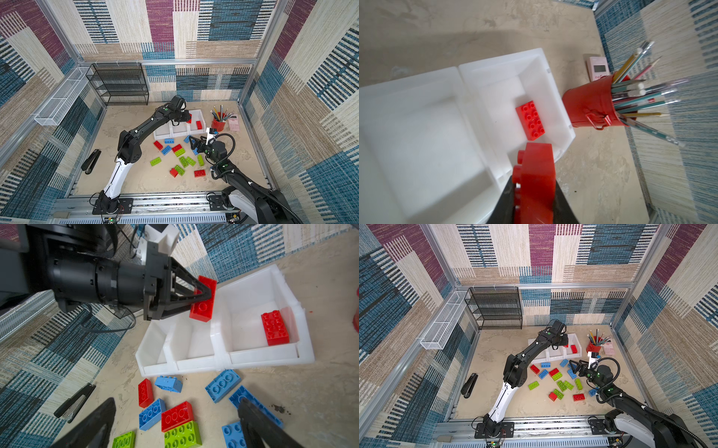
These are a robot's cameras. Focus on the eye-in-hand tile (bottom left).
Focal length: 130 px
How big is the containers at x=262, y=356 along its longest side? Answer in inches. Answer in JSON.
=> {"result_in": 14.8}
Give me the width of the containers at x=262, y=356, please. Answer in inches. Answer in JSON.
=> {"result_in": 7.1}
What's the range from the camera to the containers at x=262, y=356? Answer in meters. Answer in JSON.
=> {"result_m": 0.200}
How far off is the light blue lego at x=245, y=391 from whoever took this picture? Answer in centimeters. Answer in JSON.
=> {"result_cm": 20.6}
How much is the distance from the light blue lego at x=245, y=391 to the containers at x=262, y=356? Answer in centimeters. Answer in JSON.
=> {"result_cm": 5.9}
